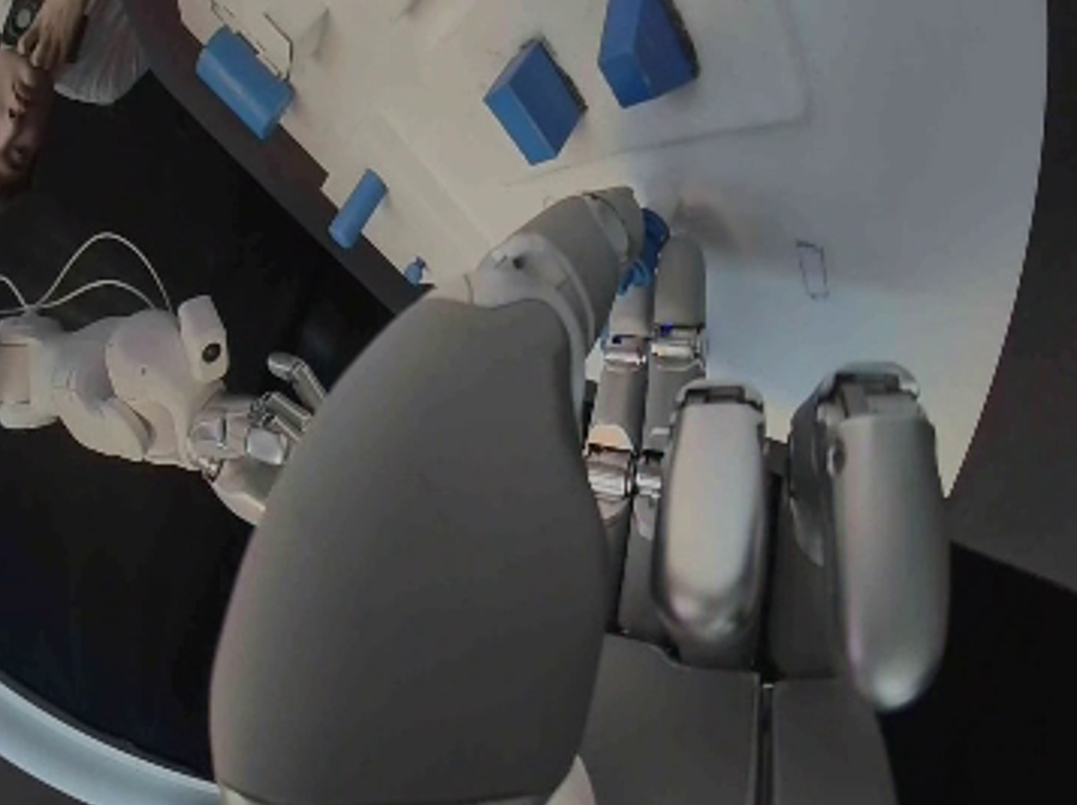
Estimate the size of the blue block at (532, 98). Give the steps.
Real span ≈ 2.2 cm
Edge pixels: (509, 65), (563, 141)
Span in pixels = sqrt((563 - 509)^2 + (141 - 65)^2) = 93 px
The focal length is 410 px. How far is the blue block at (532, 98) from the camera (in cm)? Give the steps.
Depth = focal length * real span / span in pixels = 410 * 2.2 / 93 = 9.7 cm
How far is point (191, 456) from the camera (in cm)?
27.2
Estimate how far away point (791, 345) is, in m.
0.137
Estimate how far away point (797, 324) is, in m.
0.127
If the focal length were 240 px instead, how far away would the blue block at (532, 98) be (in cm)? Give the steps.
Depth = focal length * real span / span in pixels = 240 * 2.2 / 93 = 5.7 cm
